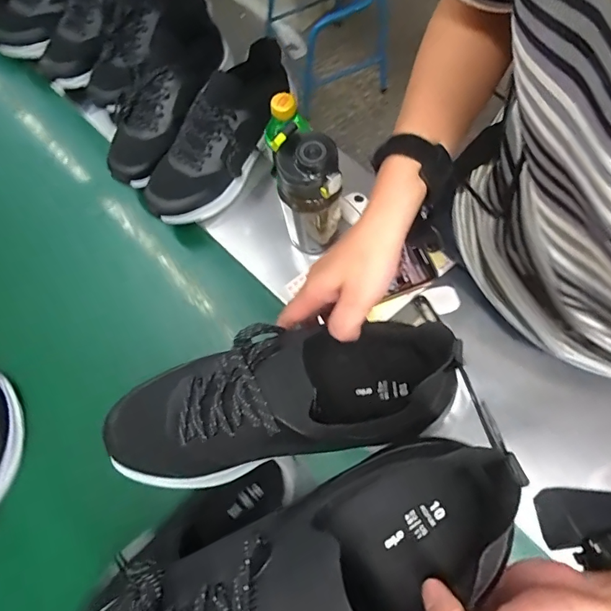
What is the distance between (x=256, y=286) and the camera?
2.678 ft

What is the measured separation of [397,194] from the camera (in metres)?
0.32

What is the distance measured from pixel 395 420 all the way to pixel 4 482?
539 mm

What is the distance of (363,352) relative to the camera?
1.257 ft

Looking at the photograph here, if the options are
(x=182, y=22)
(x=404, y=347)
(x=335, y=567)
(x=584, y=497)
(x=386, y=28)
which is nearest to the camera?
(x=335, y=567)

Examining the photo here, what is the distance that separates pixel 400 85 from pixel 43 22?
1.17 m

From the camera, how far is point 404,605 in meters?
0.27

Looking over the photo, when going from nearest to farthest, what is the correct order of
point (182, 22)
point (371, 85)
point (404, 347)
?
point (404, 347) < point (182, 22) < point (371, 85)

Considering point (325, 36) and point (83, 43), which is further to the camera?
point (325, 36)

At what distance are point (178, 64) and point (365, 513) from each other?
1.996 ft

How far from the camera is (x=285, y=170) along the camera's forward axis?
454 mm

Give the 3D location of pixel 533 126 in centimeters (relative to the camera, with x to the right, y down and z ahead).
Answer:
(13.5, -10.7, 24.4)

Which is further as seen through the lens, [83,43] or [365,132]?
[365,132]

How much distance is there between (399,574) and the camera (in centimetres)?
27.8

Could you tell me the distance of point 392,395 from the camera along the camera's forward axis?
1.207ft

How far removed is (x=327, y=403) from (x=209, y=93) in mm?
432

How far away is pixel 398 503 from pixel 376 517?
0.056ft

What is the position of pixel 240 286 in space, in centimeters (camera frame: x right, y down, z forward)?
(-12.2, -3.9, 80.0)

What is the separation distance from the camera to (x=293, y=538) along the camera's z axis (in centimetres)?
22.3

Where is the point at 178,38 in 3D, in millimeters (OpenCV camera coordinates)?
(-195, -412, 618)

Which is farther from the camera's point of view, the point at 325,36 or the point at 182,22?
the point at 325,36

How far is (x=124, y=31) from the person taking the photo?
2.095ft

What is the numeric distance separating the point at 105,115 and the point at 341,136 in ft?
3.25
